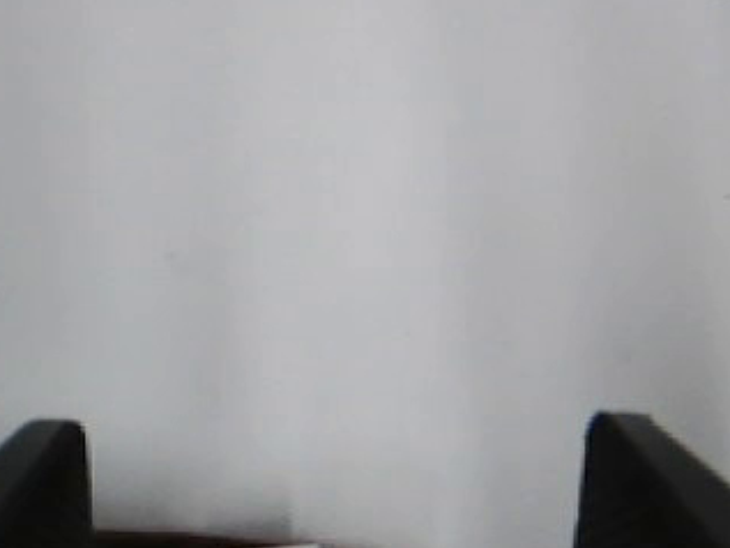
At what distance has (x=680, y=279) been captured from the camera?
41.5 centimetres

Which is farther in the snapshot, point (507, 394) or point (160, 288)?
point (507, 394)

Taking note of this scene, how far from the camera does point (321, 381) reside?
33.4cm

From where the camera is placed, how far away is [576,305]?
0.39m

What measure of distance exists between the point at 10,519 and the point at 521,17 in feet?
1.08

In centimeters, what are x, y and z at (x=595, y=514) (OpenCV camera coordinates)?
(2.3, 2.4, 11.7)

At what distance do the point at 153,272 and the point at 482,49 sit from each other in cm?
14.3

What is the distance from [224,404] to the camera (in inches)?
12.50

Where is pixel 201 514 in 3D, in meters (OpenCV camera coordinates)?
(-0.044, 0.065, 0.311)

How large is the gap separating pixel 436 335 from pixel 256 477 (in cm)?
7.4

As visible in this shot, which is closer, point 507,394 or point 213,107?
point 213,107

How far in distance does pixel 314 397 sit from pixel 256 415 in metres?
0.02

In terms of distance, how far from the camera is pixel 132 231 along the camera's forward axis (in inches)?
12.21

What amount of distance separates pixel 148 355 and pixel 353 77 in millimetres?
111

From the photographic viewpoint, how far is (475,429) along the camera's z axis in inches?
14.17

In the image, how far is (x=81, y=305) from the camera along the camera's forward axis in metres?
0.30

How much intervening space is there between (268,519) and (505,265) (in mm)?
115

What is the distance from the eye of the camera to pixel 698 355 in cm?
41.4

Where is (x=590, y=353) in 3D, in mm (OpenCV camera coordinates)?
(76, 26, 388)

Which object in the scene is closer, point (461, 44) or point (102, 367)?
point (102, 367)

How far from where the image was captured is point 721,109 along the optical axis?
0.44 meters
